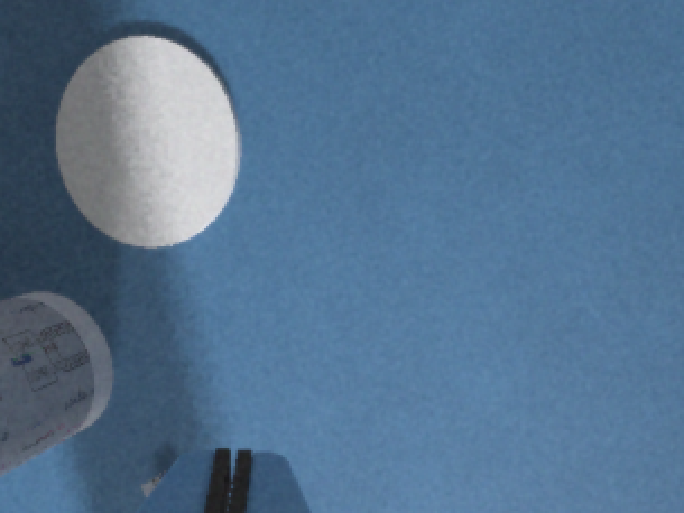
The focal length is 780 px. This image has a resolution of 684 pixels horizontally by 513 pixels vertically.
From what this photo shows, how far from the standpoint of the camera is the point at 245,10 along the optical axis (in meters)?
0.31

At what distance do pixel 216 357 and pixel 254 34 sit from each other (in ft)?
0.44

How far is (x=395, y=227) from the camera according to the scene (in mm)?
304

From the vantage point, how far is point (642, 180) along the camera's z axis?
278 millimetres

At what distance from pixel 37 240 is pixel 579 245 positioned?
9.24 inches

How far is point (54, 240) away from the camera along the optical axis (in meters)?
0.35

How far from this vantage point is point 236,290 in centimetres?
32.8

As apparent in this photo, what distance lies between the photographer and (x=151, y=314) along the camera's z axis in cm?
34.1

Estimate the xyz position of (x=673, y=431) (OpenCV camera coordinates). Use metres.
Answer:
(0.118, 0.063, 0.286)

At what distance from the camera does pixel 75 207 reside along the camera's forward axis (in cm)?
34.5

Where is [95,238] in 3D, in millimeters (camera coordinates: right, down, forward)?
(-111, -8, 344)

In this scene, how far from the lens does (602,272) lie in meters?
0.28
